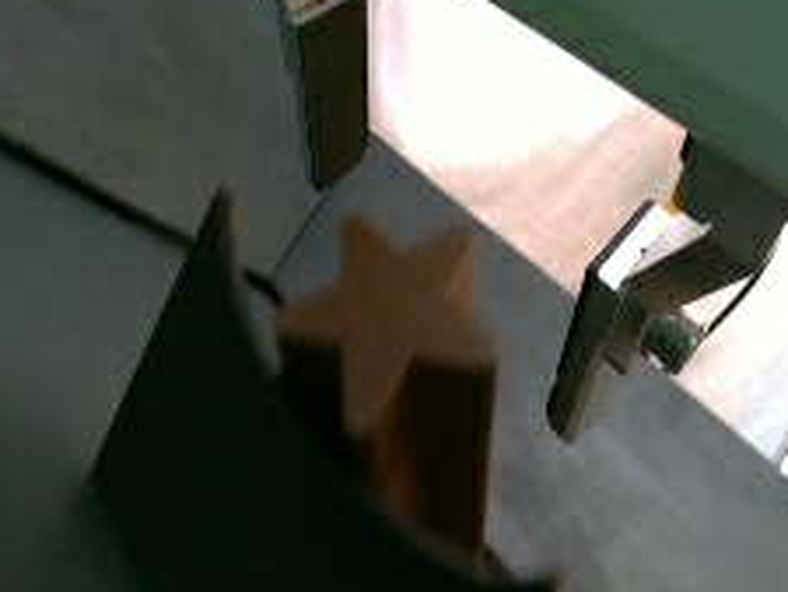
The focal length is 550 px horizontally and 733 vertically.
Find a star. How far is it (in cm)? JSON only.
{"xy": [397, 348], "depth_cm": 12.5}
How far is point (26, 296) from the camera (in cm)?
20.9
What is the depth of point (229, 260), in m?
0.148
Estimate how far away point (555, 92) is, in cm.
57.4
